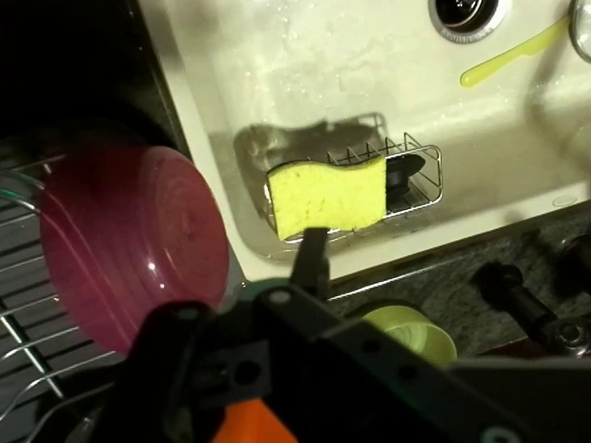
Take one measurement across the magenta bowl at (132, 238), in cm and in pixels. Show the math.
True span ≈ 9.2 cm
Opposite edges: (50, 277), (212, 196)
Apparent span = √((212 − 50)² + (277 − 196)²) = 181 px
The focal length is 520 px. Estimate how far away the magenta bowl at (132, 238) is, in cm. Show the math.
Distance from the camera = focal length × true span / apparent span = 520 × 9.2 / 181 = 26.4 cm
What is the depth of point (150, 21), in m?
0.35
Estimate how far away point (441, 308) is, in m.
0.54
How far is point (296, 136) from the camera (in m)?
0.64
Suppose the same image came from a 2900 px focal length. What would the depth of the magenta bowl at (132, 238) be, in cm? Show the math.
Distance from the camera = focal length × true span / apparent span = 2900 × 9.2 / 181 = 147.4 cm
